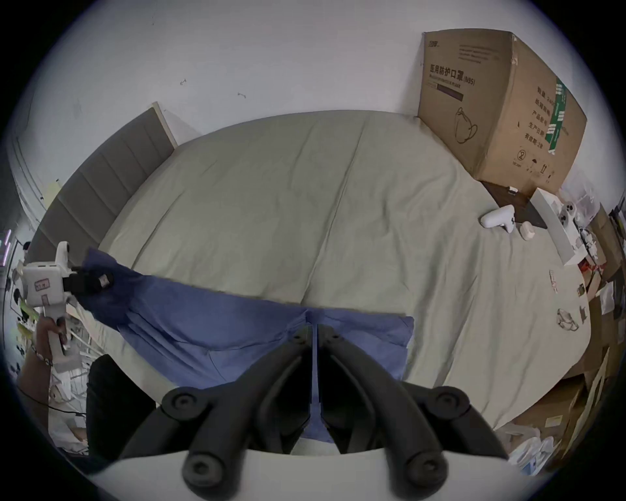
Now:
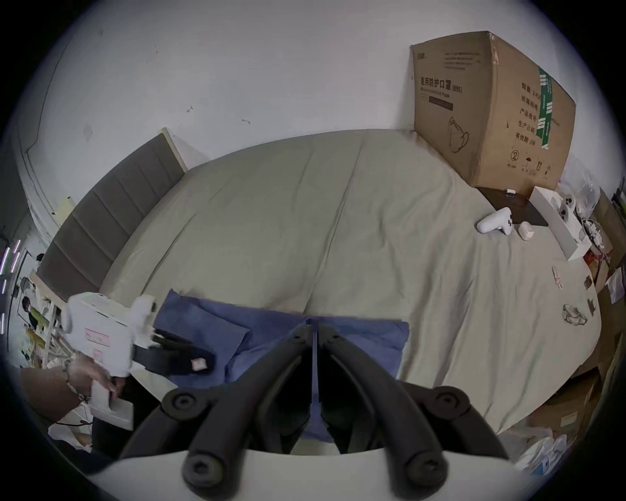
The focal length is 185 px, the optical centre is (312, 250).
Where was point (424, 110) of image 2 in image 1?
[430, 97]
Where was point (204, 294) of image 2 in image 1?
[193, 279]
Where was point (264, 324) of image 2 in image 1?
[258, 315]
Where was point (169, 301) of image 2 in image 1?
[156, 287]
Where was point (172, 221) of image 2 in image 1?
[160, 200]
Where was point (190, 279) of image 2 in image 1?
[178, 262]
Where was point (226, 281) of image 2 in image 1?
[215, 265]
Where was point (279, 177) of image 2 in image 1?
[275, 153]
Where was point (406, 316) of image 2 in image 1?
[410, 310]
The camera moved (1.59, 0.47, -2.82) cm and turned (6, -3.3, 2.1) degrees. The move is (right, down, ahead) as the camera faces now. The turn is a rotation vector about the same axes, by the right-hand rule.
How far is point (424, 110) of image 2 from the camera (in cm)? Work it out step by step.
In image 1: (430, 97)
Lens distortion: too large to triangulate
Depth by eye ~ 59.5 cm
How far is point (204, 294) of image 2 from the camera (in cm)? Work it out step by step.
In image 1: (193, 279)
Lens distortion: too large to triangulate
Depth by eye ~ 33.2 cm
